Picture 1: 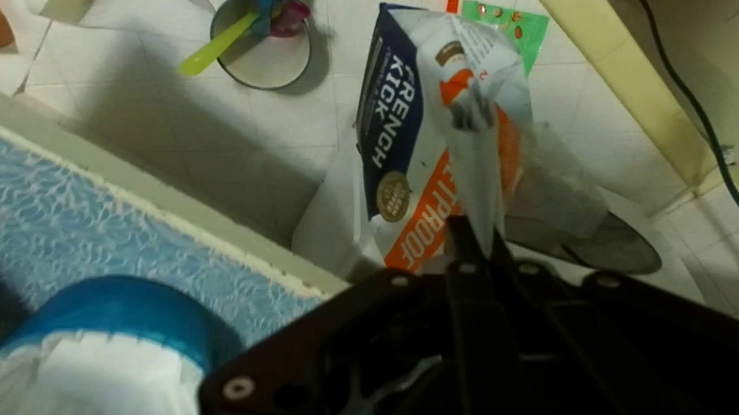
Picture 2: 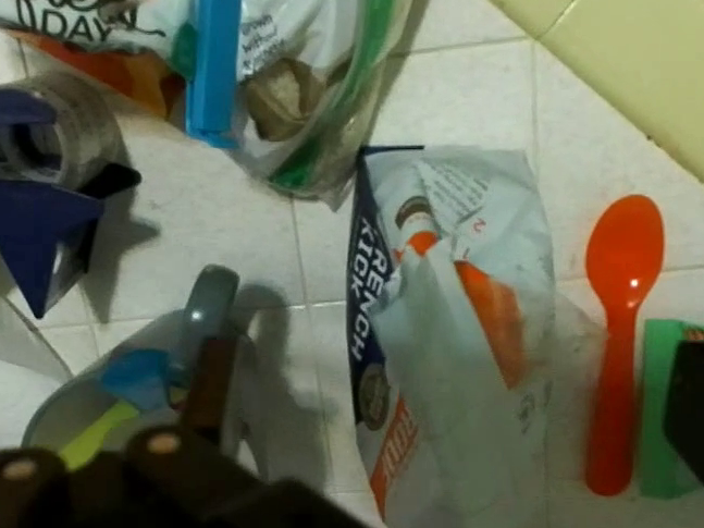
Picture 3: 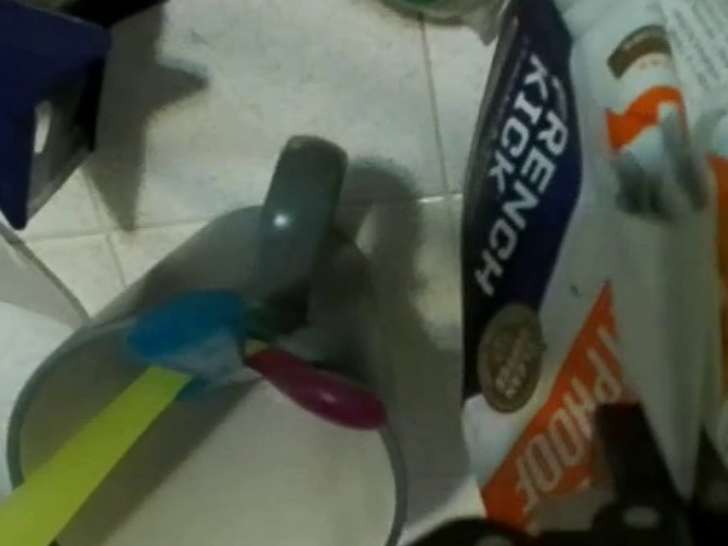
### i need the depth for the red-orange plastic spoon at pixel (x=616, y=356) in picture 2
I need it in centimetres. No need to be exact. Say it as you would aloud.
thirty-eight centimetres

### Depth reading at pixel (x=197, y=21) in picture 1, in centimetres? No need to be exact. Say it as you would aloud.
fifty-five centimetres

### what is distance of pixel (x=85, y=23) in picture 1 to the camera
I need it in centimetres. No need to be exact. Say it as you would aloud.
fifty-five centimetres

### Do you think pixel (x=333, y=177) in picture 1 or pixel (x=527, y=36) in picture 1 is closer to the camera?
pixel (x=527, y=36) in picture 1

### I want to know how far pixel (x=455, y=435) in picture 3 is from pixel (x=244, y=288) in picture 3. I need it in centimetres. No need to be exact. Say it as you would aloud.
sixteen centimetres

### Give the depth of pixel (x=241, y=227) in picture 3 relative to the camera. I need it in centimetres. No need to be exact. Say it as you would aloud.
thirty centimetres

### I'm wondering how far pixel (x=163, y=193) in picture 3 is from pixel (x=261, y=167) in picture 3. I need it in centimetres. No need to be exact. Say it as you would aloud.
three centimetres

